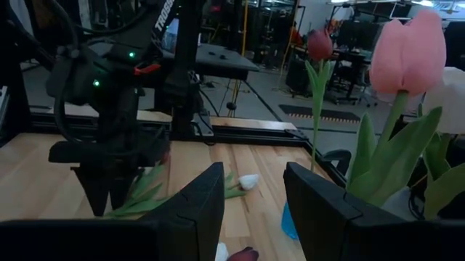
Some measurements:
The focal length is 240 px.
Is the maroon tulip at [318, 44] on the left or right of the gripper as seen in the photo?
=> The maroon tulip at [318, 44]? right.
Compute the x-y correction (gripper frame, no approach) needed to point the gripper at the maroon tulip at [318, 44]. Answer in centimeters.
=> Go 11.3 centimeters right and 5.4 centimeters up.
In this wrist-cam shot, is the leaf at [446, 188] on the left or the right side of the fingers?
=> From what I can see, right.
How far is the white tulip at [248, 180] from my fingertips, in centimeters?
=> approx 37.1 centimeters
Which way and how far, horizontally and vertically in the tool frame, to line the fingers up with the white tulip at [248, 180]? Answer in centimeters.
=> It's 1.6 centimeters right and 20.1 centimeters down.
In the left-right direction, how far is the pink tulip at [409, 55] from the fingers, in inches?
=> About 3.2 inches right.
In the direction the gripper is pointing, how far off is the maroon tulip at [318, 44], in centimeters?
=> 27.5 centimeters forward.
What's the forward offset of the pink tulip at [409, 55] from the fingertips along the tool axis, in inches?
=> Something like 1.2 inches.
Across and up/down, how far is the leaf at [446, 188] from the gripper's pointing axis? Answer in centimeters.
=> Move 15.5 centimeters right and 5.0 centimeters down.
